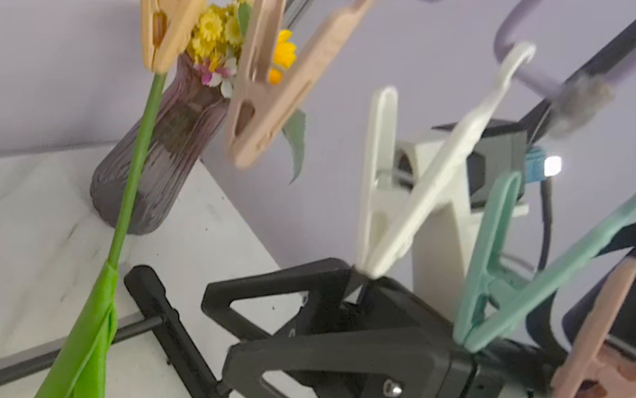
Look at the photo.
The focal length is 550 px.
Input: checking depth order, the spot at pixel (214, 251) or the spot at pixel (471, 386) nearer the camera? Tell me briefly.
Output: It's the spot at pixel (471, 386).
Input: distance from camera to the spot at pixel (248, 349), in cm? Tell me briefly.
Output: 22.5 cm from the camera.
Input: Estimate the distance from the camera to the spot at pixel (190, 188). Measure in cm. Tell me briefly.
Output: Depth: 80.5 cm.
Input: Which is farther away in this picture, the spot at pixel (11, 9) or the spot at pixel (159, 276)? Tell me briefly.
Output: It would be the spot at pixel (159, 276).
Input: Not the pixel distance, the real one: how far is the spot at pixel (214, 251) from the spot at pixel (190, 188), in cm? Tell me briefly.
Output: Approximately 11.1 cm.
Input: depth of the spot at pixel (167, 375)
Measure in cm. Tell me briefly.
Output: It's roughly 55.1 cm from the lens.
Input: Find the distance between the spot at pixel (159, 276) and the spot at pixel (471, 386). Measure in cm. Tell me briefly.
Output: That's roughly 42.3 cm.
